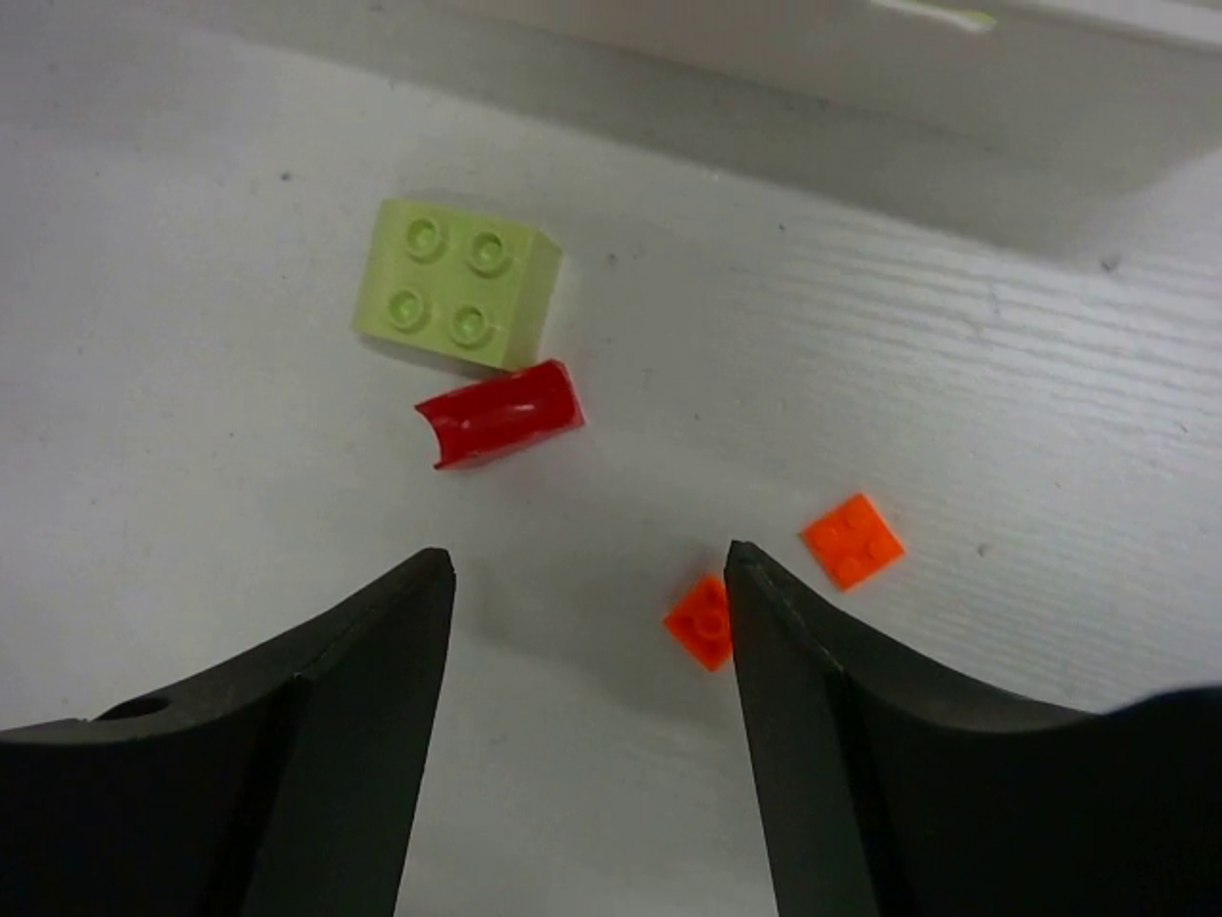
**which one's actually smaller, the tiny bright-orange plastic brick seen at 850,543 or the pale green brick seen at 461,281?**
The tiny bright-orange plastic brick

**If the tiny bright-orange plastic brick seen at 850,543 had to go to where the small red lego seen at 489,419 is, what would the move be in the camera's left/right, up/down and forward/back directions?**
Left by 8.0 cm / up by 2.7 cm / forward by 0.8 cm

**Hey, quick question: would the small red lego seen at 489,419 be too wide for the gripper if the fingers open to 3 cm?**
No

**Someone wants to drag the tiny bright-orange plastic brick seen at 850,543 to the pale green brick seen at 461,281. Do they drag it right or left in the picture?**
Left

**To bring the pale green brick seen at 461,281 over to the tiny bright-orange plastic brick seen at 850,543, does the robot need to move it down or up in the image?**
Down

